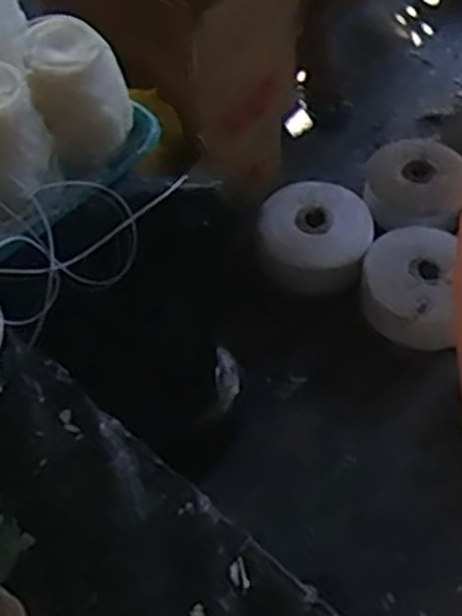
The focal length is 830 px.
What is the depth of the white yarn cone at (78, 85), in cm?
65.5
